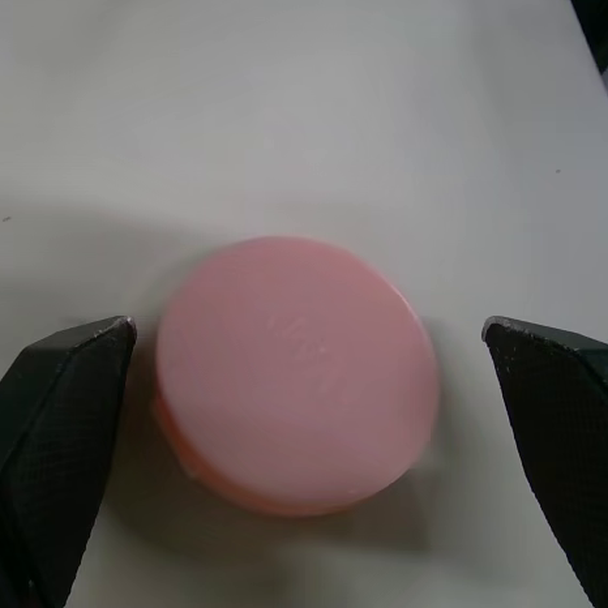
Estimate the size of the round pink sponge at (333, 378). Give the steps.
Real size ≈ 5.1 cm
Endpoints: (155, 371), (438, 383)
Size in the image = √((438 - 155)² + (383 - 371)²) = 283 px
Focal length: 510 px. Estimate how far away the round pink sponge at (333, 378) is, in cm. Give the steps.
Distance from the camera = focal length · real size / size in the image = 510 · 5.1 / 283 = 9.2 cm
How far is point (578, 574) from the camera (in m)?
0.071
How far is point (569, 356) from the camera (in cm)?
7.5
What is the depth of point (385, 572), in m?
0.093
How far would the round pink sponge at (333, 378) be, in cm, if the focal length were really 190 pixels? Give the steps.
Distance from the camera = focal length · real size / size in the image = 190 · 5.1 / 283 = 3.4 cm
